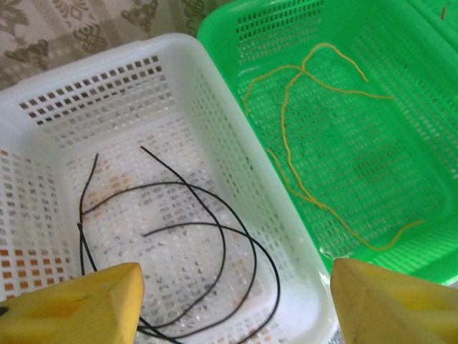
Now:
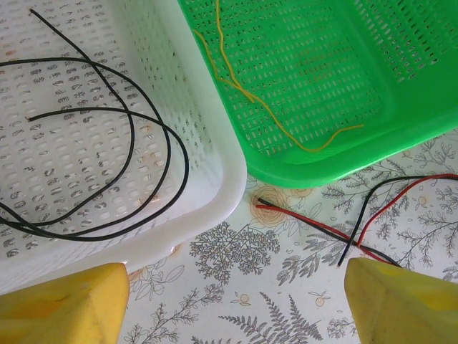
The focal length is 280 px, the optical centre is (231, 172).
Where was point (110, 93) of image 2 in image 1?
[202, 208]
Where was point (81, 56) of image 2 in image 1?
[177, 178]
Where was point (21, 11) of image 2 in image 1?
[132, 146]
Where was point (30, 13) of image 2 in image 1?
[139, 147]
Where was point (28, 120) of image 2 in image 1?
[142, 236]
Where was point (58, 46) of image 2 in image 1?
[160, 172]
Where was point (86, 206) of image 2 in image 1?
[191, 309]
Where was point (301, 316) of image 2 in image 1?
out of view
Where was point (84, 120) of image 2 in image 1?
[184, 233]
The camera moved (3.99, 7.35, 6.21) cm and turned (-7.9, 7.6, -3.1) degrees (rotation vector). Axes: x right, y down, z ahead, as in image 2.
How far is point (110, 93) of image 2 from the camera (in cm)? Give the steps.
In image 1: (202, 208)
Lens distortion: small
With the camera's turn undone = (202, 208) rotated by (7.9, -7.6, 3.1) degrees = (163, 167)
Parallax in y = 167 − 93 = 74 px
Pixels from centre = 167 − 172 = -5 px
Depth = (focal length × move down − pixels from centre × move ahead) ÷ parallax = (280 × 7.35 − (-5) × 6.21) ÷ 74 = (2058 − (-31.05)) ÷ 74 = 2089.05 ÷ 74 = 28.2 cm
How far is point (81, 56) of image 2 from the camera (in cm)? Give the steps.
In image 1: (177, 178)
Lens distortion: small
With the camera's turn undone = (177, 178) rotated by (7.9, -7.6, 3.1) degrees = (137, 135)
Parallax in y = 135 − 56 = 79 px
Pixels from centre = 135 − 172 = -37 px
Depth = (focal length × move down − pixels from centre × move ahead) ÷ parallax = (280 × 7.35 − (-37) × 6.21) ÷ 79 = (2058 − (-229.77)) ÷ 79 = 2287.77 ÷ 79 = 29.0 cm
